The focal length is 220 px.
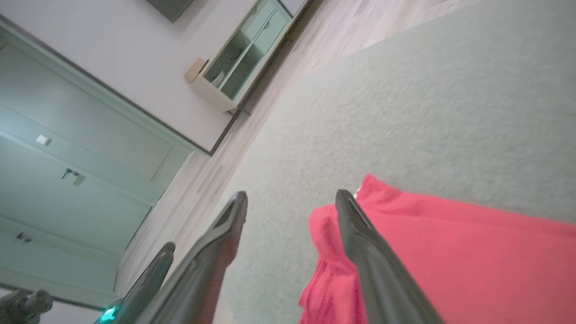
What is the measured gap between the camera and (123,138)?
216.3cm

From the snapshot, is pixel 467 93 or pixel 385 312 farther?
pixel 467 93

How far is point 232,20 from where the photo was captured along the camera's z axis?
194.3 cm

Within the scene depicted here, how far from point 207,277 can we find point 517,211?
167 mm

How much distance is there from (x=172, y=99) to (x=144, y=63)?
30.8 cm

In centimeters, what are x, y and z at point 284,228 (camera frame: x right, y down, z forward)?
(-0.5, 6.3, 28.7)

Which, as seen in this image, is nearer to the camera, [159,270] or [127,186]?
[159,270]

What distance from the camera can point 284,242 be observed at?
0.276 m

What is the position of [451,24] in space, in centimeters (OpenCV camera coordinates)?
(19.0, -18.2, 24.9)

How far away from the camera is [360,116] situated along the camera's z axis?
278 millimetres

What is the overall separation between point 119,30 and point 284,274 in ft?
6.961

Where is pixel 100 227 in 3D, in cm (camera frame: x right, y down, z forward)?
(-197.4, 50.2, 226.2)

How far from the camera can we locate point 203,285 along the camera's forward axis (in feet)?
0.211

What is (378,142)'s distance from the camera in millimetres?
231

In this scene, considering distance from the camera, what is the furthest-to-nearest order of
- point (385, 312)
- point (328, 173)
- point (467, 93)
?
1. point (328, 173)
2. point (467, 93)
3. point (385, 312)

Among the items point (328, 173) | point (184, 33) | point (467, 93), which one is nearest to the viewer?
point (467, 93)

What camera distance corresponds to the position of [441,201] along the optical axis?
14.7 cm

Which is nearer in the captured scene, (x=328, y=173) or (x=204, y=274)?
(x=204, y=274)

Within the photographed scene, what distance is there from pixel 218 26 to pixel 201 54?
11.54 inches

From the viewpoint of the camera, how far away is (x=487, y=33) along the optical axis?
0.202m

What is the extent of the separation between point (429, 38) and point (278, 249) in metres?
0.321

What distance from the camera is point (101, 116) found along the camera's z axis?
6.645ft

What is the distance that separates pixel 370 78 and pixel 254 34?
77.08 inches
